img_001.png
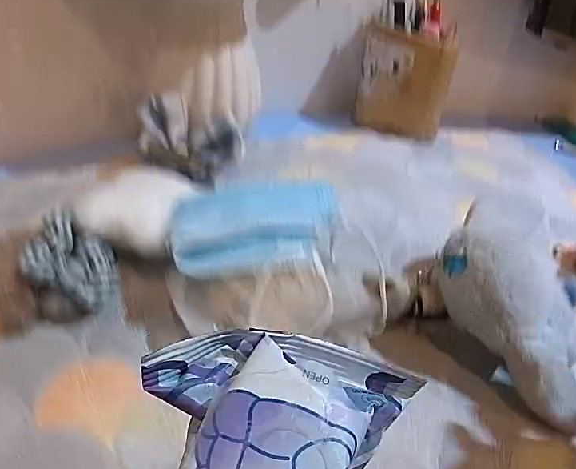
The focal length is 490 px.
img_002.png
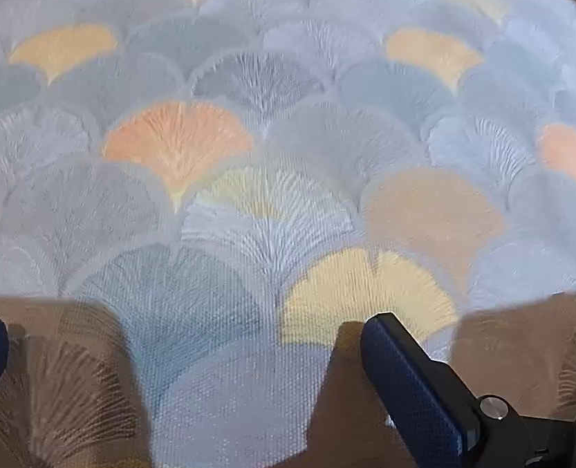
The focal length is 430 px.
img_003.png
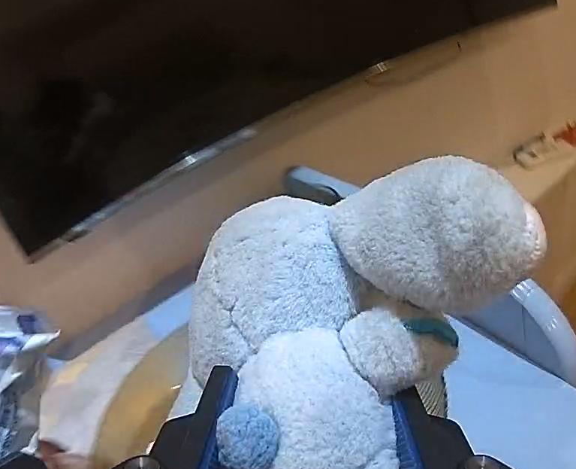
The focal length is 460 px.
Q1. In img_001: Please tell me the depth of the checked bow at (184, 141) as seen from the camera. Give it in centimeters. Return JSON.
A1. {"value_cm": 35.2}

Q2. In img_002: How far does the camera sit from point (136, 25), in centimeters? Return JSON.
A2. {"value_cm": 18.6}

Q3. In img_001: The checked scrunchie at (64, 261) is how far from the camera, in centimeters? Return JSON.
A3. {"value_cm": 23.0}

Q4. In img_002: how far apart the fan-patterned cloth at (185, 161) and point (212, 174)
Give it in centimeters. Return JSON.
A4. {"value_cm": 1.1}

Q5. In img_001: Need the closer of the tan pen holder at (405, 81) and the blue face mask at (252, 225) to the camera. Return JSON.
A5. {"value": "blue face mask"}

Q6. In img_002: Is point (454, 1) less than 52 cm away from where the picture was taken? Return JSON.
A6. {"value": true}

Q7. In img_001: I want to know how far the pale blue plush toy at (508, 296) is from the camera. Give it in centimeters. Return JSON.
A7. {"value_cm": 21.6}

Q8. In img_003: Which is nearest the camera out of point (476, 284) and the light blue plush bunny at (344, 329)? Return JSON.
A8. {"value": "point (476, 284)"}

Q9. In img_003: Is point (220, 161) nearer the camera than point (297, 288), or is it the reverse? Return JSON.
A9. {"value": "point (297, 288)"}

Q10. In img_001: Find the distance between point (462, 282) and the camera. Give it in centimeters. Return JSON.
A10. {"value_cm": 22.8}

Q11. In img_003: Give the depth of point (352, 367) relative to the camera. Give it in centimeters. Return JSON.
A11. {"value_cm": 10.9}

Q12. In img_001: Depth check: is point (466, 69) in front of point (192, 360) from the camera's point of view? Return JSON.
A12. {"value": false}

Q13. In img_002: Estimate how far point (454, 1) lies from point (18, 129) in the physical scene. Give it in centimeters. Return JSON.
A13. {"value_cm": 26.7}

